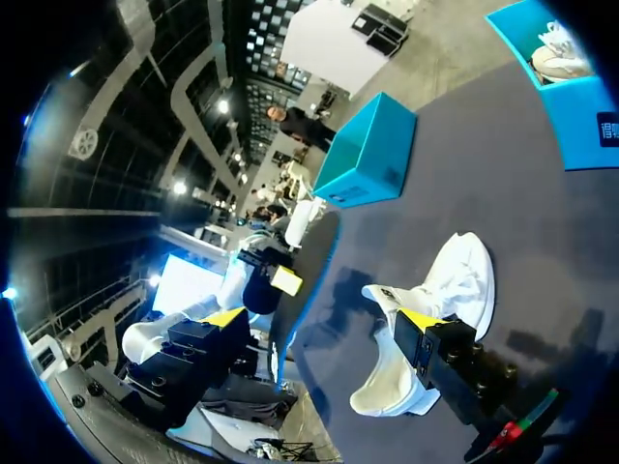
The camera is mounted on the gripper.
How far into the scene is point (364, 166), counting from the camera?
About 449mm.
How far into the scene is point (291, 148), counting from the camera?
About 6660mm.
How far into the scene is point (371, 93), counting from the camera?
About 3743mm.
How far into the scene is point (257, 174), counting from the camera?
About 6904mm.
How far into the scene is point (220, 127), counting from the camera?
About 6213mm.
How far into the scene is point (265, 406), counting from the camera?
About 1961mm.
